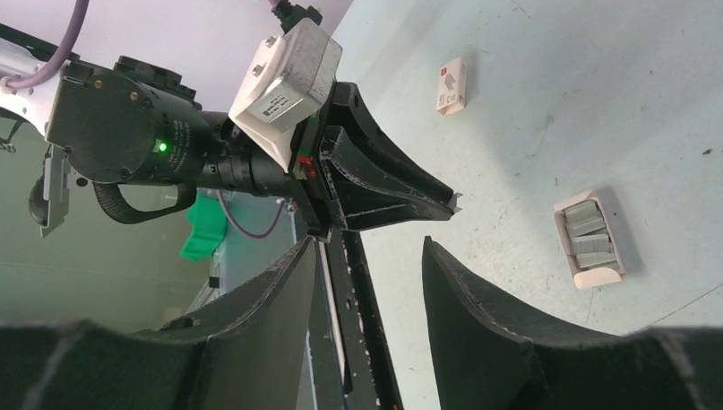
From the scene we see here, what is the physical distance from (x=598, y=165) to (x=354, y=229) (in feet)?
0.618

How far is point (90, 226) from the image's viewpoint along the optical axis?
1482 mm

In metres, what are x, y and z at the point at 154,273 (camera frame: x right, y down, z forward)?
(-0.872, 0.288, 1.645)

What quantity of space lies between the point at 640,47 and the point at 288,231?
0.560m

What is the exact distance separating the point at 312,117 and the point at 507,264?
0.209 meters

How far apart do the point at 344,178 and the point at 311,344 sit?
36.8 centimetres

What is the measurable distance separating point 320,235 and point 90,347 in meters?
0.247

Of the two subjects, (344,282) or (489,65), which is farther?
(344,282)

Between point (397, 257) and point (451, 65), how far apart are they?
221 mm

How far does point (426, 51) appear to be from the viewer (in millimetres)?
486

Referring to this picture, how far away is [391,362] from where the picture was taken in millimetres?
416

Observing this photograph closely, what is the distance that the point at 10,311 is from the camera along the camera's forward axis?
1.465 meters

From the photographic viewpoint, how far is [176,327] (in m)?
0.071

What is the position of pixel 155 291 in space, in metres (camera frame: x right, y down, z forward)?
(-0.883, 0.369, 1.672)

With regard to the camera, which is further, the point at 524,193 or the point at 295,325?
the point at 524,193

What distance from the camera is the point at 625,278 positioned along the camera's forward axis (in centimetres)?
25.0

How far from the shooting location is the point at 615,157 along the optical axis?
0.272 meters

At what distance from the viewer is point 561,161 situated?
0.306m

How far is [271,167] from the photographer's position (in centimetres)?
24.7

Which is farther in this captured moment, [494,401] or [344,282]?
[344,282]

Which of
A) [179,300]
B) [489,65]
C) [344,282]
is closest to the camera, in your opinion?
[489,65]

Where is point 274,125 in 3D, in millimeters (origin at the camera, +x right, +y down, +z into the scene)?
(-43, -40, 194)

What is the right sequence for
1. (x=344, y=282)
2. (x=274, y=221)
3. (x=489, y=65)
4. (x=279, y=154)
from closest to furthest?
(x=279, y=154)
(x=489, y=65)
(x=344, y=282)
(x=274, y=221)
